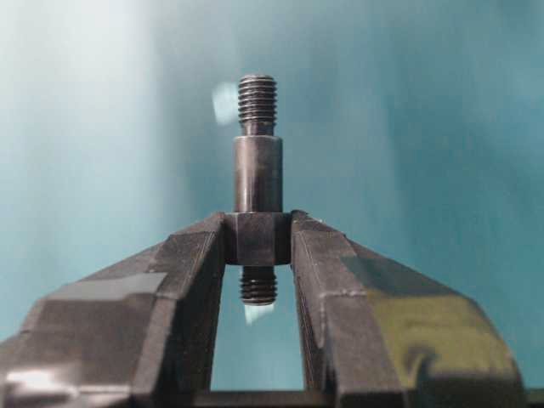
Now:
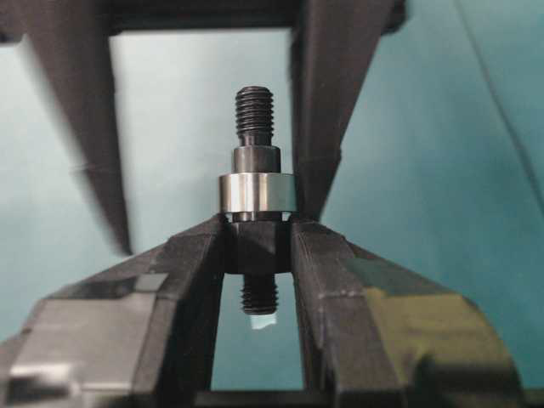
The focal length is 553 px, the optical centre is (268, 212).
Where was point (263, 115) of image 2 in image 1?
moved
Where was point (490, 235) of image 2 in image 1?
[502, 15]
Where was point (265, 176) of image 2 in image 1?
moved
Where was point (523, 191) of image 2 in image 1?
out of view
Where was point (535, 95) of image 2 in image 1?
out of view
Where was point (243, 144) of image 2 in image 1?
moved
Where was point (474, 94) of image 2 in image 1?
out of view
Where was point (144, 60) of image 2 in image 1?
out of view
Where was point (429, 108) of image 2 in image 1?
out of view
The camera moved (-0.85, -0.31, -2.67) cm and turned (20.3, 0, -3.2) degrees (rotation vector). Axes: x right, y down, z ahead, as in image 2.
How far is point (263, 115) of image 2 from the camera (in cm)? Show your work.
Same point in image 1: it moved, so can't triangulate
Estimated depth: about 15.7 cm
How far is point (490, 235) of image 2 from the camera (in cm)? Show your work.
Same point in image 1: (502, 15)
Lens distortion: small
Corrected for the turn = (502, 15) rotated by (-20.3, 0, 3.2) degrees = (494, 231)
Parallax in x = 494 - 490 = 4 px, too small to triangulate
Estimated depth: about 27.6 cm
